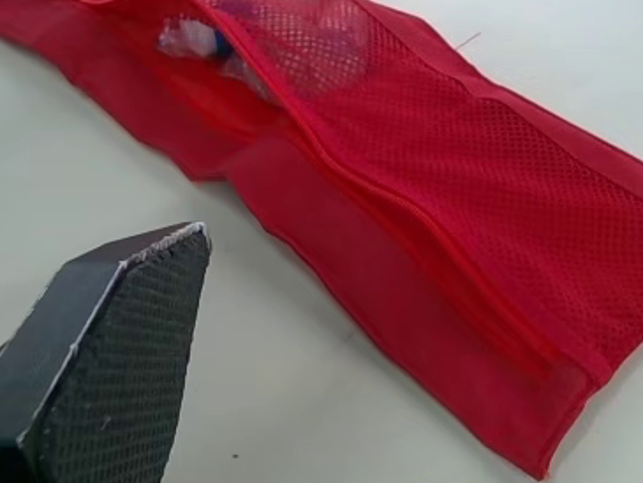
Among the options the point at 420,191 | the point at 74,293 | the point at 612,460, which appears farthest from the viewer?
the point at 420,191

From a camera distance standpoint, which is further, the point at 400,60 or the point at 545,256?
the point at 400,60

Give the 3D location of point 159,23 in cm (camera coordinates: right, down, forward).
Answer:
(-8.4, -11.3, 35.8)

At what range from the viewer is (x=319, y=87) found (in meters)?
0.341

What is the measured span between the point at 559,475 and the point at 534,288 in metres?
0.071

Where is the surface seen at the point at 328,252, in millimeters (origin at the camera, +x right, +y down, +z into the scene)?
(3, 4, 274)

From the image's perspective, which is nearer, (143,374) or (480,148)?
(143,374)

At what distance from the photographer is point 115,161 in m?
0.317

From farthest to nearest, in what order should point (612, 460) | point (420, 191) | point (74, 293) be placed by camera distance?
point (420, 191)
point (612, 460)
point (74, 293)

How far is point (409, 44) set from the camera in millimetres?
374

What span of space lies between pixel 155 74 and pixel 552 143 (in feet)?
0.657

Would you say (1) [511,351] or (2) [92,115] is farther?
(2) [92,115]

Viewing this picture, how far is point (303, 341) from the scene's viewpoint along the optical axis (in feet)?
0.824

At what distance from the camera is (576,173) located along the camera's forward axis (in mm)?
312

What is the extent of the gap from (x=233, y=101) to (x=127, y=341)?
27.6 centimetres

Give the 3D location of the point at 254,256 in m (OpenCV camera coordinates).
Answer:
(-0.026, 0.006, 0.279)

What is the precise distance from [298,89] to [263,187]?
6.7 centimetres

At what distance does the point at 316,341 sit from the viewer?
25.1 centimetres

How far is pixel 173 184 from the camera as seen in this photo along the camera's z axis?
307 millimetres

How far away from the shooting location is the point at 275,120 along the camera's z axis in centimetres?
32.8

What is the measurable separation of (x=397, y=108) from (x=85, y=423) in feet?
0.948

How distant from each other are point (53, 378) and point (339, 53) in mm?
313

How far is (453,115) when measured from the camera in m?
0.334
